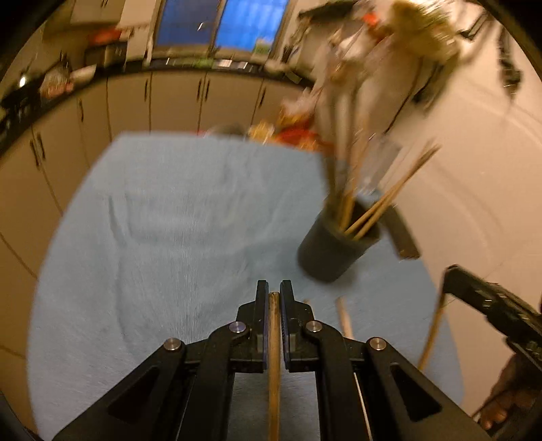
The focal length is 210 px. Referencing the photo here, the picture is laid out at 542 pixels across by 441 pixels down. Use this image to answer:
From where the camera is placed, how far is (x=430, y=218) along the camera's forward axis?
45.6 cm

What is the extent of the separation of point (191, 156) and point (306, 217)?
0.249 metres

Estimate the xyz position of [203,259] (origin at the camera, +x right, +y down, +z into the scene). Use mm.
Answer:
(-81, 32, 241)

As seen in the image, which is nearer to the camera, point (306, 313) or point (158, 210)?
point (306, 313)

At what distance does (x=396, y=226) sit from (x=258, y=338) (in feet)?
1.425

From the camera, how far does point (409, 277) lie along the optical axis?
1.059 ft

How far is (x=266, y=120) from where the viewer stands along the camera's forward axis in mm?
1283

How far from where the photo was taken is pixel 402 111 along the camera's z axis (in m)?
0.510

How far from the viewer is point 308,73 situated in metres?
1.175

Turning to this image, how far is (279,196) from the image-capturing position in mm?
357

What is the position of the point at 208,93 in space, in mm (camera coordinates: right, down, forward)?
(-395, -875, 1056)

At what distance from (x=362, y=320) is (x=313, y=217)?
0.185 m

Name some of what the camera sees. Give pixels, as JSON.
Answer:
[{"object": "wooden chopstick", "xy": [274, 356]}]

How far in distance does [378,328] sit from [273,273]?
169mm

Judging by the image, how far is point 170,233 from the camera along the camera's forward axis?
24.9 centimetres

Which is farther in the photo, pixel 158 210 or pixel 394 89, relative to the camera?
pixel 394 89

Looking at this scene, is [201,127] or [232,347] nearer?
[232,347]

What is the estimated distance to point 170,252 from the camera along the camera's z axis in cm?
23.3
